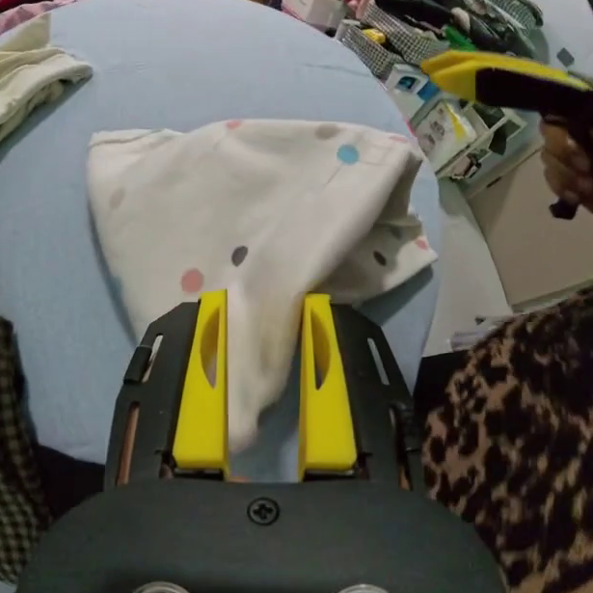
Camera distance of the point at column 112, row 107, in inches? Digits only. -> 11.8
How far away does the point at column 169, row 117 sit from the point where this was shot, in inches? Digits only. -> 12.7
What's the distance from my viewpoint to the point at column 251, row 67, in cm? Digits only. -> 40.1
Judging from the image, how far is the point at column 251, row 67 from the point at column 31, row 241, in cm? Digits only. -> 47.4
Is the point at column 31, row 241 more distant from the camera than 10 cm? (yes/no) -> yes
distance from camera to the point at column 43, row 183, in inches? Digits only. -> 9.6
